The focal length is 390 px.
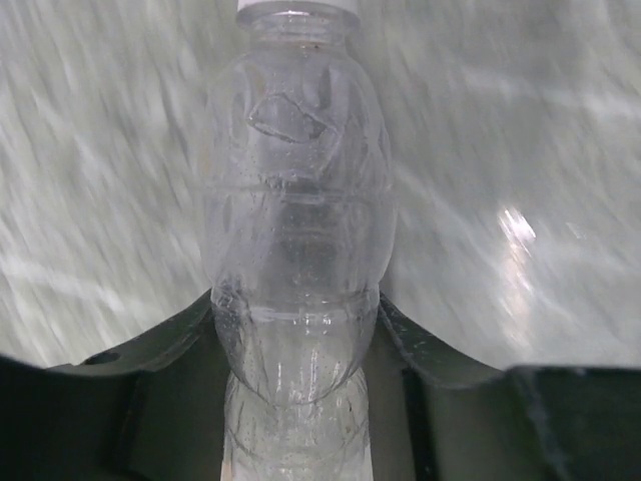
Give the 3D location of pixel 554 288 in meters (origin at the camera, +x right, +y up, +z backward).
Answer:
(0.090, -0.017, -0.148)

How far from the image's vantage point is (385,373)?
9.1 cm

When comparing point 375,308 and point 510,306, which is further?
point 510,306

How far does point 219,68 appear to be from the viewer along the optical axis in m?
0.15

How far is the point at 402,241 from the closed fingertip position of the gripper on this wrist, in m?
0.04

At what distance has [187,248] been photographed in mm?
175

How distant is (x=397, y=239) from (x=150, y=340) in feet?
0.33

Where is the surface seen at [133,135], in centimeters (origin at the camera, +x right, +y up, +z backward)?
(-7.9, 4.6, -16.6)

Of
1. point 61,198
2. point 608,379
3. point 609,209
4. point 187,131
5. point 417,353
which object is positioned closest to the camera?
point 608,379

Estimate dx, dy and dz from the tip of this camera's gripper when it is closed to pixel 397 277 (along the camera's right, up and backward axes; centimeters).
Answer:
(3.7, 0.4, -1.0)

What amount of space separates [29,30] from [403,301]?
0.19 m

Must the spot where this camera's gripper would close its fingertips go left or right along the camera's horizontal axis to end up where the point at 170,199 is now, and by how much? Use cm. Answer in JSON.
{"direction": "left", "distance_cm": 5.9}

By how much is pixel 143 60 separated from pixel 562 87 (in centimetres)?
15.7

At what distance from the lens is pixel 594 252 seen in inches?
5.60

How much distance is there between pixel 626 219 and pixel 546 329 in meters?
0.05

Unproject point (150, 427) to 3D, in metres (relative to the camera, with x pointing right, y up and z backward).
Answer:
(-0.028, -0.031, -0.065)

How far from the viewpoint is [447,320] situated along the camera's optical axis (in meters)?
0.16

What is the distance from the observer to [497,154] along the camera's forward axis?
0.461 feet

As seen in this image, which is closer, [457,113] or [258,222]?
[258,222]

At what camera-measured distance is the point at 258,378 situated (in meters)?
0.12

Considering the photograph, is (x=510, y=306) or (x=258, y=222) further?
(x=510, y=306)

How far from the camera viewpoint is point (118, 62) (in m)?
0.16

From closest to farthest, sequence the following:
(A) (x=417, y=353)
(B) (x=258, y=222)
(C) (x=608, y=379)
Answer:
(C) (x=608, y=379)
(A) (x=417, y=353)
(B) (x=258, y=222)

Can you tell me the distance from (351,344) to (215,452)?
4.8 centimetres

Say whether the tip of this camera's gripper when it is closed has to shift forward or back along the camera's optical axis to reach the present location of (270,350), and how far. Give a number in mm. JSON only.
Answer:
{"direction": "back", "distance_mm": 33}

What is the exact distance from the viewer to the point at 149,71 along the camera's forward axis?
158 mm
